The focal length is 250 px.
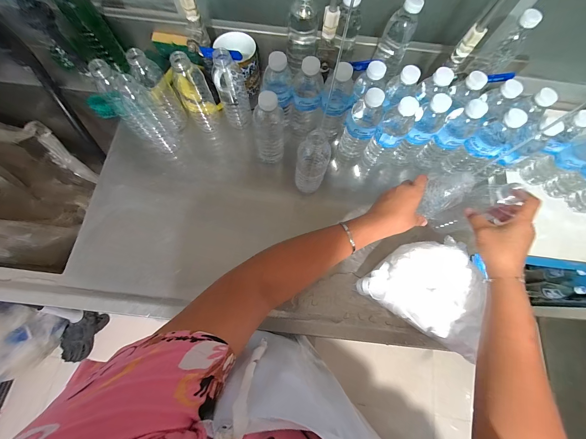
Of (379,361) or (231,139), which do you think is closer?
(231,139)

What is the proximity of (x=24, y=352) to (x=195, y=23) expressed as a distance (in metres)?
1.454

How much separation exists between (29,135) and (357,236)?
1032mm

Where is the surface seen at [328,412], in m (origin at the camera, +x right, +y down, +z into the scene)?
(0.038, 0.209, 0.269)

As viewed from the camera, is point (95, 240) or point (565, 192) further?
point (565, 192)

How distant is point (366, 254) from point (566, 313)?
1.336m

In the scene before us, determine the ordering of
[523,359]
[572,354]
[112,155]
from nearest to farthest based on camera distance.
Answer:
[523,359]
[112,155]
[572,354]

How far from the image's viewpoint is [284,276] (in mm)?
339

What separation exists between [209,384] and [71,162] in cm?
96.4

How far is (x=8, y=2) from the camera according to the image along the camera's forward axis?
48.2cm

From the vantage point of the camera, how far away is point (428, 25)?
59.5 cm

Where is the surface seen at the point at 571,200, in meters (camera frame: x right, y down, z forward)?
(0.654, -0.045, 0.586)

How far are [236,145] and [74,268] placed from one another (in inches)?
16.71

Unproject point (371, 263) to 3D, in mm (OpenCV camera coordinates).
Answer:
(161, 91, 513)

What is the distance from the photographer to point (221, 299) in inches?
11.54

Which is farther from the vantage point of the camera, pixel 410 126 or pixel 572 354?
pixel 572 354

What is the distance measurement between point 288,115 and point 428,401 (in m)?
1.445

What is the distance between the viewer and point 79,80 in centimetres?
64.3

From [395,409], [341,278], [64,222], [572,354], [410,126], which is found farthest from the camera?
[572,354]

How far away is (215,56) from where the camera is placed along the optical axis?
1.413 ft

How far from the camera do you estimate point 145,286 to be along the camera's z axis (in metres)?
0.477

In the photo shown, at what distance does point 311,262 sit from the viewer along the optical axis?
0.354 meters

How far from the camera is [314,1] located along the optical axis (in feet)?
1.454
